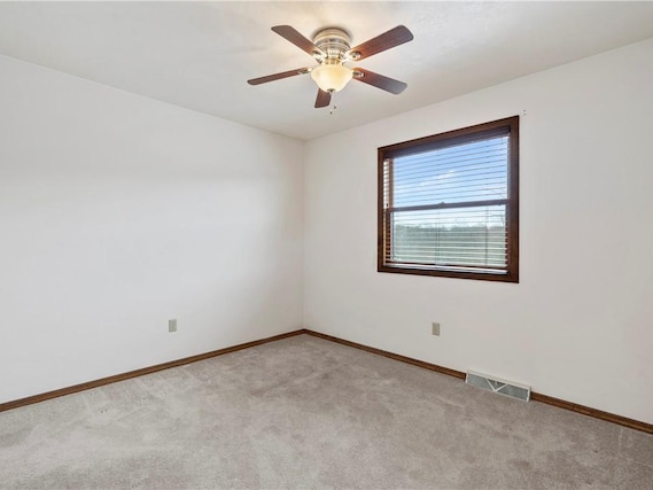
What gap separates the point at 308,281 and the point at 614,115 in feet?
10.9

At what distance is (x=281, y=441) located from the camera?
2126 mm

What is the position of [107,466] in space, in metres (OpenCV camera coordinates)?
(-1.16, 1.17, 1.88)

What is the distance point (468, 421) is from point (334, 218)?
251 centimetres

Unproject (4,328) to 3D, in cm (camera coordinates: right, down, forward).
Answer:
(-224, 58, 247)

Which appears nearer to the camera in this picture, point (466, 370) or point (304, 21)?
point (304, 21)

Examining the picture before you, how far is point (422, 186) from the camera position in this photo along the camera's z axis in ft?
11.4

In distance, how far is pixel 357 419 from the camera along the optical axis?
2388mm

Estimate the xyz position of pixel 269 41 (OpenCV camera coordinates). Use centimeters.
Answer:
(-36, -128, 225)

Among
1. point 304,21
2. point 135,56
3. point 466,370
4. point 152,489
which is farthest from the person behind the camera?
point 466,370

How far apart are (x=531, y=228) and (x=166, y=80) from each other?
3060mm

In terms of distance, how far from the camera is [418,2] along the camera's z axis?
6.23 feet

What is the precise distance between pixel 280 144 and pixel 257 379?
266 cm

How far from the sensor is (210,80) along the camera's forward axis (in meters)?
2.80

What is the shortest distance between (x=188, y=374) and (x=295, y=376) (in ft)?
3.07

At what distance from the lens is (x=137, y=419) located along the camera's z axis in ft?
7.72

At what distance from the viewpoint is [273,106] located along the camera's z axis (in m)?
3.31

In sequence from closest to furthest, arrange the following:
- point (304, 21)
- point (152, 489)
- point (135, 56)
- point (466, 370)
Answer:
1. point (152, 489)
2. point (304, 21)
3. point (135, 56)
4. point (466, 370)

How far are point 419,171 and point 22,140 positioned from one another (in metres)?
3.22

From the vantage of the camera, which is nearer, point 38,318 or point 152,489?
point 152,489

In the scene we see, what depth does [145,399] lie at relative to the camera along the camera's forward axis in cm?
263

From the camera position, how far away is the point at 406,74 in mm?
2688

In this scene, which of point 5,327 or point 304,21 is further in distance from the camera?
point 5,327
